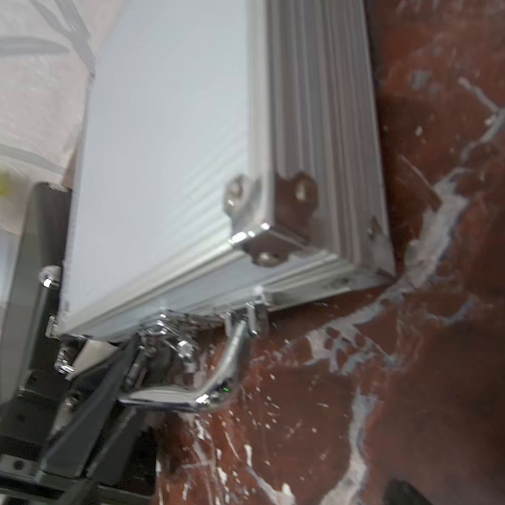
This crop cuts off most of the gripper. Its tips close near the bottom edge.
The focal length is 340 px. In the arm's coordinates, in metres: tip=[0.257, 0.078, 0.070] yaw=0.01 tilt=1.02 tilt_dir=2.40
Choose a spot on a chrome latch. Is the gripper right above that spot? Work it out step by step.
Chrome latch: at (166, 330)
Going straight down, the gripper lands at: (367, 455)
Offset right in the picture ≈ -0.076 m
Offset up in the picture ≈ 0.048 m
Picture right, in the arm's axes = (cos(yaw), sin(yaw)) = (cos(0.01), sin(0.01)) = (1.000, 0.010)
Picture up, in the arm's axes = (-sin(yaw), cos(yaw)) = (-0.010, 1.000)
Move = offset right × picture right + offset up × picture up = -0.076 × (1.000, 0.010) + 0.048 × (-0.010, 1.000) = (-0.076, 0.047) m
Goal = tip + move = (0.257, 0.078) + (-0.076, 0.047) = (0.181, 0.125) m
Length of the move = √((-0.076)² + 0.047²) = 0.089 m
Lined up (within 0.02 m)? 0.089 ≥ 0.02, so no
